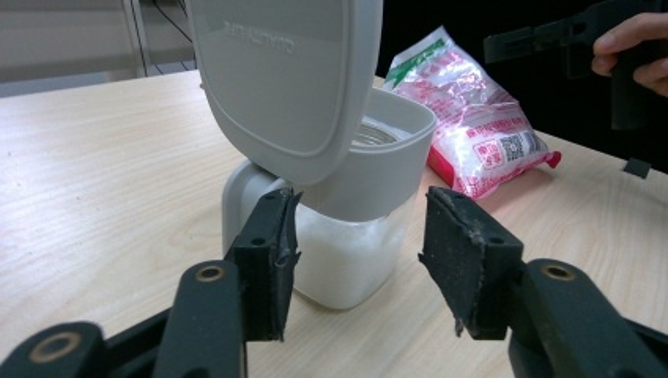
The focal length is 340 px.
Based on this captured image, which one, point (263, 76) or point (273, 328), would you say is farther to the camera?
point (263, 76)

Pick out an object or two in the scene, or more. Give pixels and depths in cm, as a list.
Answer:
- lid [284,77]: 10.6 cm
- jar [347,229]: 16.0 cm

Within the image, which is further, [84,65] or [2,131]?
[84,65]

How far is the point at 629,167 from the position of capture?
37.4 cm

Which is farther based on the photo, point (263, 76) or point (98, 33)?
point (98, 33)

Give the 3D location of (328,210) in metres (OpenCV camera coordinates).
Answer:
(-0.003, 0.009, 0.151)

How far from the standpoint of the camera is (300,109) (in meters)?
0.11

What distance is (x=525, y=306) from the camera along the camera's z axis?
6.6 centimetres

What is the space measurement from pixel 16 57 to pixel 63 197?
5.237 ft

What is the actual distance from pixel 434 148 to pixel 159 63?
5.676ft

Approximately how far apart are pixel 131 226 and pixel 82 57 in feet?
5.53

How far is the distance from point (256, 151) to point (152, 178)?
0.19 m

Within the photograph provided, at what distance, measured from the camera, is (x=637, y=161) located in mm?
376

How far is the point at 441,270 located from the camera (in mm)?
92

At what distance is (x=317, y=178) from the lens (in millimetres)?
119

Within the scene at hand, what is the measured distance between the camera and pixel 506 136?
298 millimetres

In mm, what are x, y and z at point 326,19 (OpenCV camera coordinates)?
(-2, -43, 87)

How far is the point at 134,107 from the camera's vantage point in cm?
39.9
